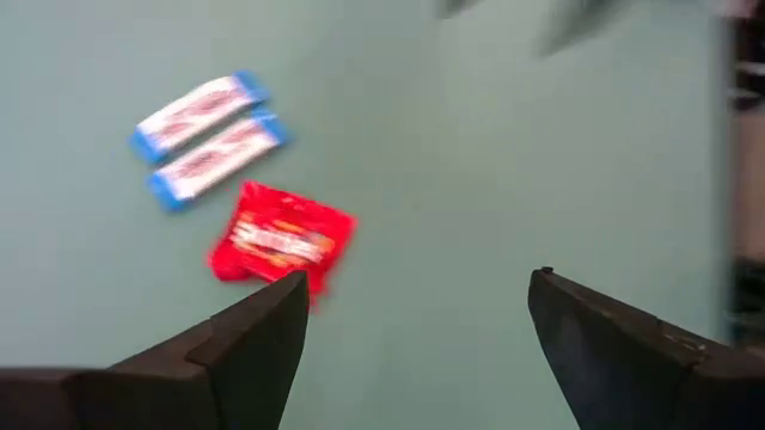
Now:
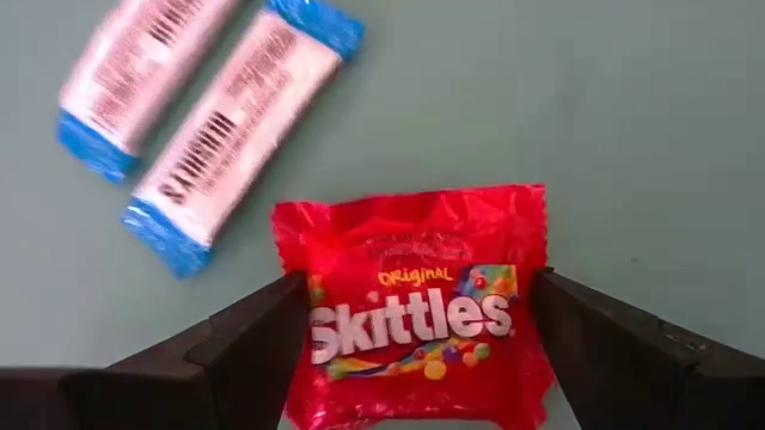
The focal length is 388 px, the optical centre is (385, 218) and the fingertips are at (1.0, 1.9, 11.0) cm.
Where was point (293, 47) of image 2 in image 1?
[258, 134]
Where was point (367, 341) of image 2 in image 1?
[259, 241]
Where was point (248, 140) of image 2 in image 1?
[224, 162]
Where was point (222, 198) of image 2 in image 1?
[205, 180]
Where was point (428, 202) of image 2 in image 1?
[307, 204]
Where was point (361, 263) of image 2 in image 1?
[270, 213]
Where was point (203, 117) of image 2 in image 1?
[208, 148]
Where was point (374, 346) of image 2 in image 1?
[261, 245]
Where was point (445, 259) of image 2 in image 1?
[305, 226]
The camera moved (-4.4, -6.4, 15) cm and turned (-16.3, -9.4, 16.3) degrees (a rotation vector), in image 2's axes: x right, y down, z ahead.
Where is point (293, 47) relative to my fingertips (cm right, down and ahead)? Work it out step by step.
Same point in image 1: (258, 134)
Lens distortion: small
With the camera's turn undone = (258, 134) rotated by (16.3, 9.4, -16.3) degrees = (281, 50)
Parallax in x = 281 − 293 = -12 px
Pixels from centre = 281 − 385 = -104 px
Depth = (focal length × move right − pixels from centre × move ahead) / parallax = (388 × (-4.4) − (-104) × 15) / (-12) = (-1707.2 − (-1560)) / (-12) = -147.2 / (-12) = 12.3 cm
Right of the camera = (x − centre x) × depth / focal length = (293 − 385) × 12.3 / 388 = -2.9 cm
Down from the camera = (y − centre y) × depth / focal length = (47 − 218) × 12.3 / 388 = -5.4 cm
From the fingertips = (right, down, depth) − fingertips = (-2.9, -5.4, 12.3) − (1.0, 1.9, 11.0) = (-3.9, -7.3, 1.3) cm
Between the fingers? no
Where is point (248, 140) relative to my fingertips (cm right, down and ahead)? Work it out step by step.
Same point in image 1: (224, 162)
Lens distortion: small
With the camera's turn undone = (224, 162) rotated by (16.3, 9.4, -16.3) degrees = (261, 90)
Parallax in y = 90 − 140 = -50 px
Pixels from centre = 90 − 218 = -128 px
Depth = (focal length × move down − pixels from centre × move ahead) / parallax = (388 × (-6.4) − (-128) × 15) / (-50) = (-2483.2 − (-1920)) / (-50) = -563.2 / (-50) = 11.3 cm
Right of the camera = (x − centre x) × depth / focal length = (248 − 385) × 11.3 / 388 = -4.0 cm
Down from the camera = (y − centre y) × depth / focal length = (140 − 218) × 11.3 / 388 = -2.3 cm
From the fingertips = (right, down, depth) − fingertips = (-4.0, -2.3, 11.3) − (1.0, 1.9, 11.0) = (-5.0, -4.2, 0.3) cm
Between the fingers? no
